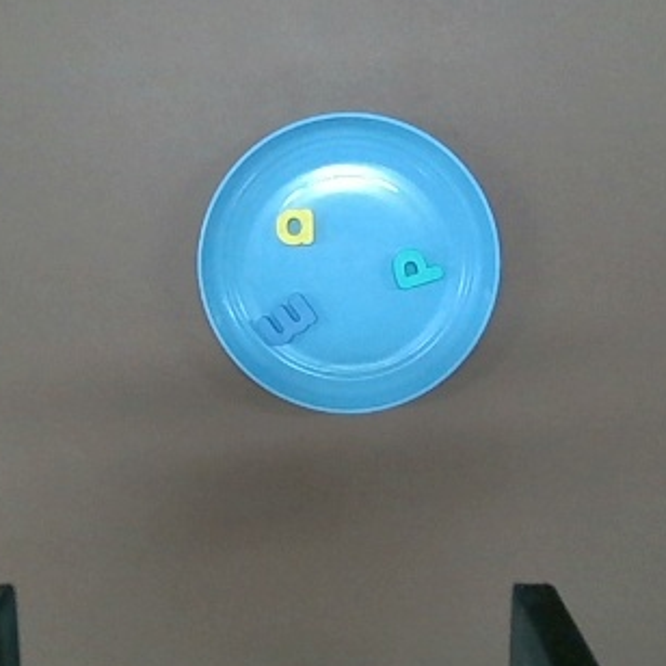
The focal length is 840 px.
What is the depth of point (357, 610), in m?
0.60
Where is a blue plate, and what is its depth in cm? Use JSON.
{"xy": [349, 245], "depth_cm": 56.5}
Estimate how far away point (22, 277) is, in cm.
57.1
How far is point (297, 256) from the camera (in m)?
0.56
